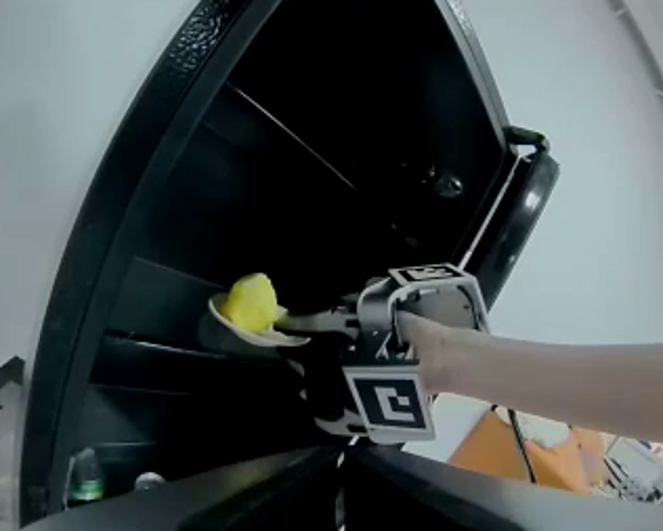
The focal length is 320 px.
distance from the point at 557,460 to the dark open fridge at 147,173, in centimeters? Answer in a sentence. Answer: I'd say 178.3 cm.
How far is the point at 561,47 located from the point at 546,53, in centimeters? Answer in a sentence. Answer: I get 12.4 cm.
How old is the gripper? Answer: Can't tell from the photo.
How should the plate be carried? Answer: Keep it level and steady.
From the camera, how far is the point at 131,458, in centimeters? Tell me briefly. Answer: 51.7 cm from the camera.
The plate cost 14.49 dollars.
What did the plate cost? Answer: 14.49 dollars.
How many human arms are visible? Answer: One.
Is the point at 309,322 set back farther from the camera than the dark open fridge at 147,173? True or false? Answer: true
